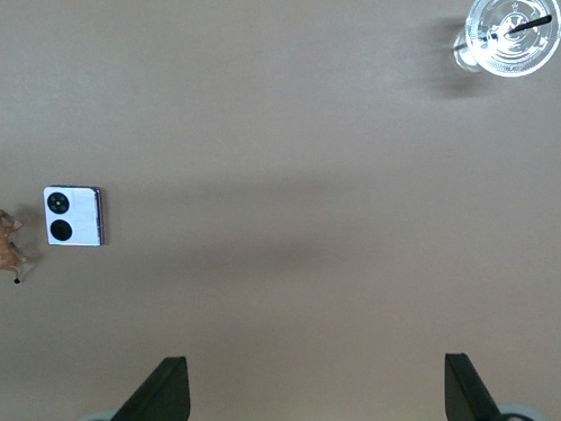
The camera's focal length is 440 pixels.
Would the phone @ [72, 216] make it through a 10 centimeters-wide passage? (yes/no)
Yes.
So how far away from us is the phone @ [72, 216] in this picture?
~61.5 centimeters.
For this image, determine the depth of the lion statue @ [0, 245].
~61.2 centimeters.
